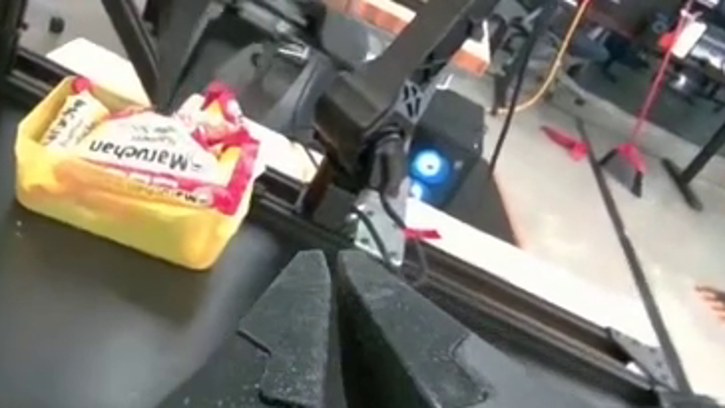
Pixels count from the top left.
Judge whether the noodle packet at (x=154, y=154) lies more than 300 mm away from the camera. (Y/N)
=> Y
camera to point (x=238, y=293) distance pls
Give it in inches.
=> In this image, the depth of point (x=238, y=293) is roughly 20.7 in.
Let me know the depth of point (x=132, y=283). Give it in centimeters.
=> The distance between the lens and point (x=132, y=283) is 47.7 cm.
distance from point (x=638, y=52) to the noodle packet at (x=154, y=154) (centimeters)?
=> The distance from point (x=638, y=52) to the noodle packet at (x=154, y=154) is 447.3 cm.
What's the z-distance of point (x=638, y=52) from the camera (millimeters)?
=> The range from the camera to point (x=638, y=52) is 4395 mm.
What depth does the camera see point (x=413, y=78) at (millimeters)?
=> Along the camera's viewing axis, point (x=413, y=78) is 565 mm out.
